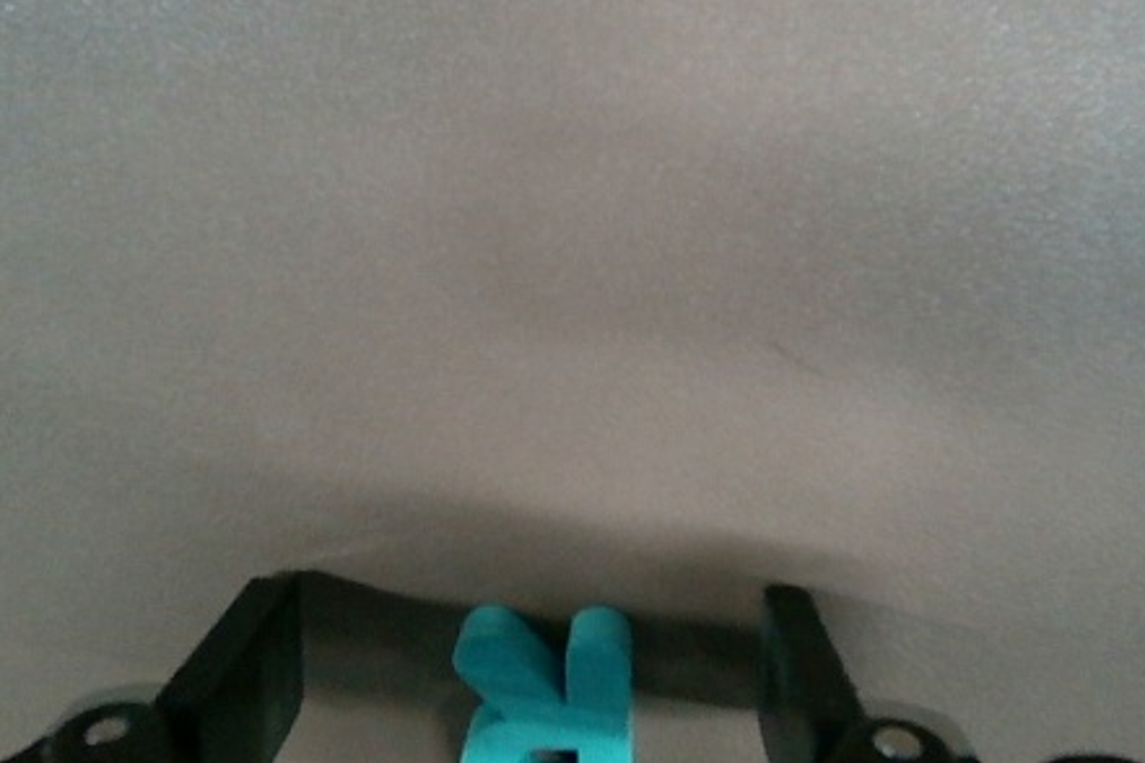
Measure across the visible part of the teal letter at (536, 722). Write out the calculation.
Physical span ≈ 2.3 cm
Edges: (473, 722), (629, 722)
Span in pixels = 629 - 473 = 156 px
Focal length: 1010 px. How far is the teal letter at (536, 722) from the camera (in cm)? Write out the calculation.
Distance from the camera = focal length · physical span / span in pixels = 1010 · 2.3 / 156 = 14.9 cm
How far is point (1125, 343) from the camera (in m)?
0.14
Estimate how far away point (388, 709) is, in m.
0.15
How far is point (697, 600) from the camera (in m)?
0.15
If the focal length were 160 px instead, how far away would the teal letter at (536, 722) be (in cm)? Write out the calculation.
Distance from the camera = focal length · physical span / span in pixels = 160 · 2.3 / 156 = 2.4 cm
